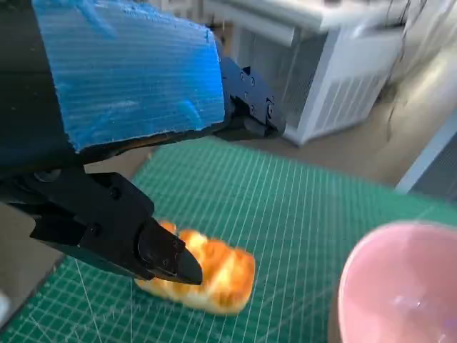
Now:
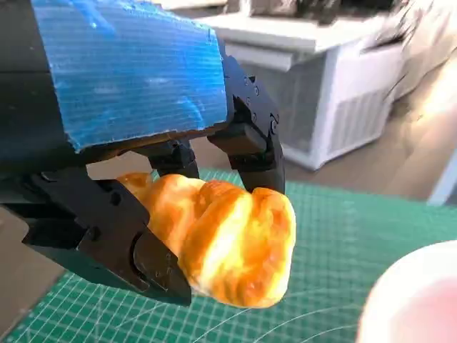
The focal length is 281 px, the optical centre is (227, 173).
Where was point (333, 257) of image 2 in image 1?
[316, 233]
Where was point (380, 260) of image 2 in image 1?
[353, 238]
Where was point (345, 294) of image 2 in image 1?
[322, 263]
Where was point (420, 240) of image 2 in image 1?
[388, 224]
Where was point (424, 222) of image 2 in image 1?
[393, 209]
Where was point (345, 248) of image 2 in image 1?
[326, 226]
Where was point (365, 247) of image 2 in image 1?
[343, 227]
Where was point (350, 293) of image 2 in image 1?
[326, 263]
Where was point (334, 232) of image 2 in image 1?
[319, 212]
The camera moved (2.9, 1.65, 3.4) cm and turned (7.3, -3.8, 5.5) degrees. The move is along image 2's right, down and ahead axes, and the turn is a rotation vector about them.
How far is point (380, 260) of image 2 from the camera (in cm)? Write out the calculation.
In image 1: (353, 238)
Lens distortion: small
Without the rotation = (353, 238) rotated by (-7.3, 3.8, -5.5) degrees = (389, 266)
Disparity in x = 389 - 380 = 9 px, too small to triangulate
Estimated depth ~ 27.8 cm
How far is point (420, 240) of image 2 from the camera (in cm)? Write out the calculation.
In image 1: (388, 224)
Lens distortion: small
Without the rotation = (388, 224) rotated by (-7.3, 3.8, -5.5) degrees = (425, 247)
Disparity in y = 247 - 240 = 7 px, too small to triangulate
Estimated depth ~ 30.1 cm
